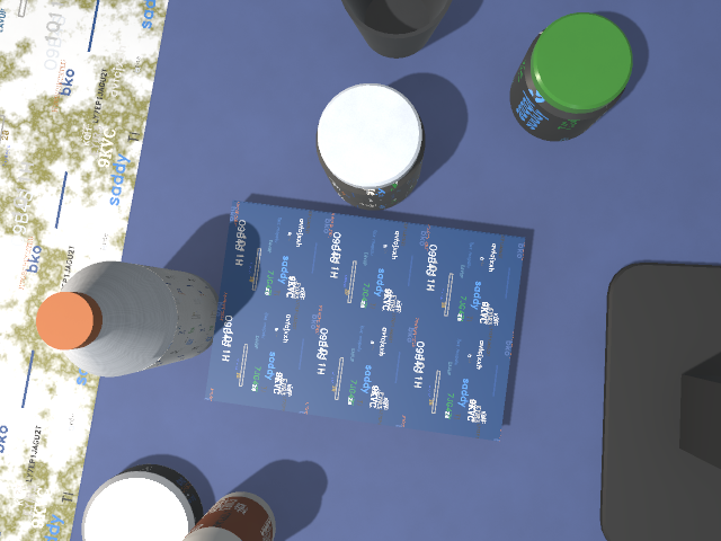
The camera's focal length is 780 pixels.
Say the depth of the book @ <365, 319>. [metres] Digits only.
0.576

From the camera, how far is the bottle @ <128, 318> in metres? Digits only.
0.438

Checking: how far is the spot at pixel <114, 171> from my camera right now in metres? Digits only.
1.501

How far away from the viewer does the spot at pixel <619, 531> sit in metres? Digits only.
0.581

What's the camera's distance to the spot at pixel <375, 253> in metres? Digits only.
0.578

